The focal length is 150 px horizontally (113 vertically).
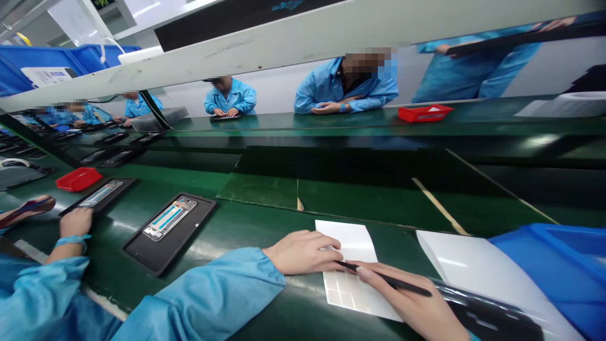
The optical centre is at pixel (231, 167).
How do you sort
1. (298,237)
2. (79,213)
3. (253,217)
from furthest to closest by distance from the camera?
(79,213), (253,217), (298,237)

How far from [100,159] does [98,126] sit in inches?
49.72

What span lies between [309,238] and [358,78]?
1.175 metres

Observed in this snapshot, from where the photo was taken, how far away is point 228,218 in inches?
16.73

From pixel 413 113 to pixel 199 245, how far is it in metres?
1.152

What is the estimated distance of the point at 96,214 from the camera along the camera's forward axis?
0.539m

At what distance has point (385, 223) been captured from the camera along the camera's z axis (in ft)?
1.120

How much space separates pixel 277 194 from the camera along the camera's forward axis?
1.500ft

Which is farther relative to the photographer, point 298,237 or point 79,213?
point 79,213

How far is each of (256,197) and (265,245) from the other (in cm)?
15.9

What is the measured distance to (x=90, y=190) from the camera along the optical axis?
66.8 cm

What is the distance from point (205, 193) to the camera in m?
0.516

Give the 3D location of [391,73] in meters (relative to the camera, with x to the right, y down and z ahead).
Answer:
(0.841, -0.653, 0.789)

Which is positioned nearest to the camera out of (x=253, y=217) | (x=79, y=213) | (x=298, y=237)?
(x=298, y=237)

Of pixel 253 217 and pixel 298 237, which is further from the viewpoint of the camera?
pixel 253 217

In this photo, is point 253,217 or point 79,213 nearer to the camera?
point 253,217

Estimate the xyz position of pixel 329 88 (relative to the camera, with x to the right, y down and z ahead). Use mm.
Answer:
(578, -612, 888)

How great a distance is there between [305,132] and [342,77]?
0.455 metres

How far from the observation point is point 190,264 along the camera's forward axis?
346 mm

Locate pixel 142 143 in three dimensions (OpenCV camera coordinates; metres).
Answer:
(-0.668, -0.225, 1.107)

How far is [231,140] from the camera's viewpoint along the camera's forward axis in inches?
61.78

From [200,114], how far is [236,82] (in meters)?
0.570

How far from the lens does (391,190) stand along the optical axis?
16.34 inches
